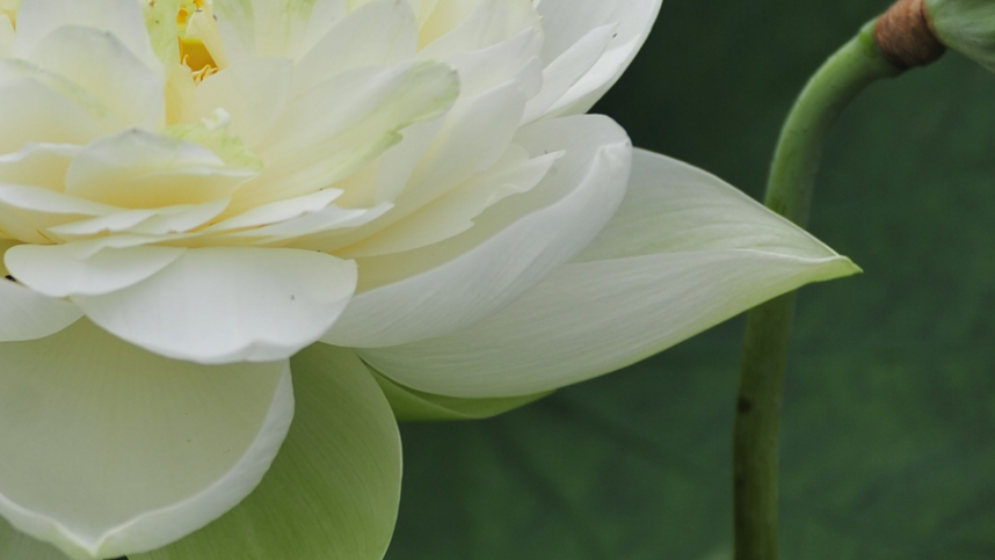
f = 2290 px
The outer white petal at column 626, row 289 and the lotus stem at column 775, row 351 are 5.7 cm apart.
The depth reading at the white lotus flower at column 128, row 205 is 31.5 cm.
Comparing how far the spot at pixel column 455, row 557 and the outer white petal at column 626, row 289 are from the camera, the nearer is the outer white petal at column 626, row 289.
